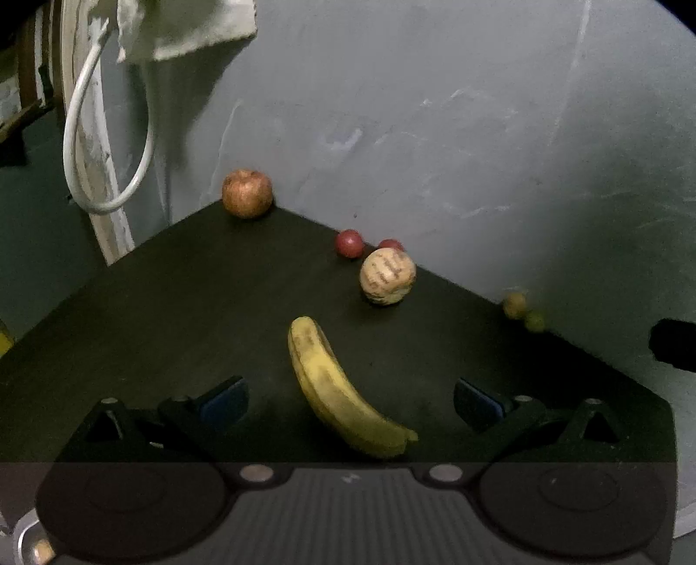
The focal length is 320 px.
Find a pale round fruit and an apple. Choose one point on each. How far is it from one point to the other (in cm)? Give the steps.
Pale round fruit: pixel (387, 277), depth ≈ 28.2 cm
Apple: pixel (247, 192), depth ≈ 35.6 cm
Gap across the image ≈ 19.1 cm
Depth gap = 35.6 − 28.2 = 7.4 cm
Straight-line distance = √(gap across the image² + depth gap²) = √(19.1² + 7.4²) = 20.5 cm
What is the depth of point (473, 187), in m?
0.287
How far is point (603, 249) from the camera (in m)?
0.244
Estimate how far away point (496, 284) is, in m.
0.335
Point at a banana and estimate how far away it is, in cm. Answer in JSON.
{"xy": [337, 391], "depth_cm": 20.6}
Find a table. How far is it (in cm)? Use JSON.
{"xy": [174, 304], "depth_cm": 27.9}
